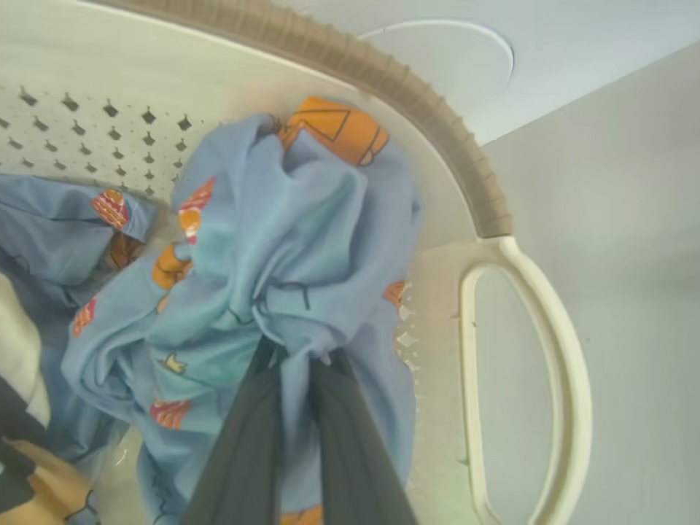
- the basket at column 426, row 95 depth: 5.0 in
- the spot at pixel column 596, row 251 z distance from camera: 16.7 in
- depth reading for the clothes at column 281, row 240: 3.5 in
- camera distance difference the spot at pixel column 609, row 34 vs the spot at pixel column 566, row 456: 2.5 in
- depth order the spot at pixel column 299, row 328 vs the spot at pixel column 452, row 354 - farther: the spot at pixel column 452, row 354
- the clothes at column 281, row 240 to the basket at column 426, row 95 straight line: 3.1 in
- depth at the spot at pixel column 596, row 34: 6.9 in
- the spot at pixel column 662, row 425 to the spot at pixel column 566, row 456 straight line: 18.1 in
